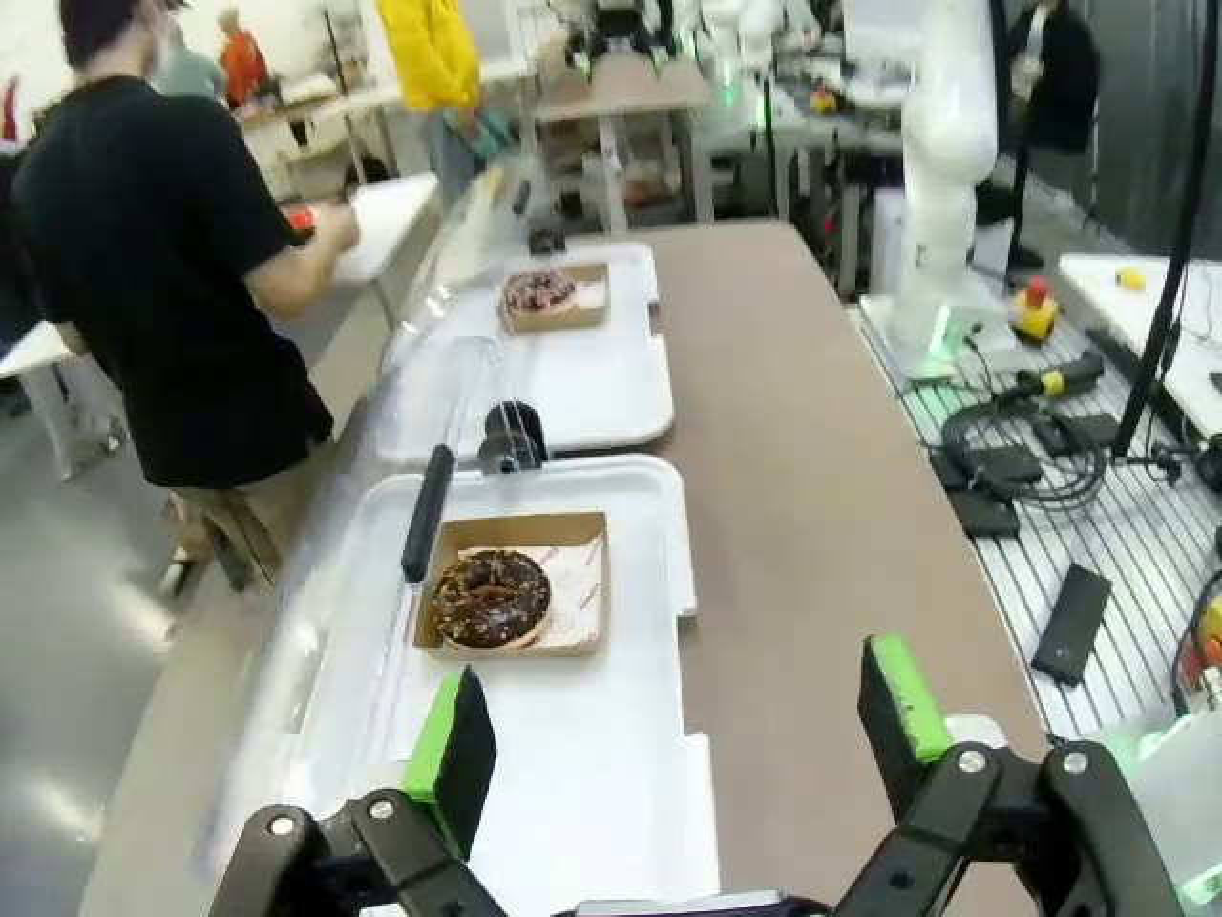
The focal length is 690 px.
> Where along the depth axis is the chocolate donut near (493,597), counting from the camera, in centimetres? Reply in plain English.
In camera coordinates, the chocolate donut near (493,597) has a depth of 52.9 cm.
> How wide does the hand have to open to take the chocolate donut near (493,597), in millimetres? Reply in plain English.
A gripper closing on the chocolate donut near (493,597) needs an opening of about 90 mm.
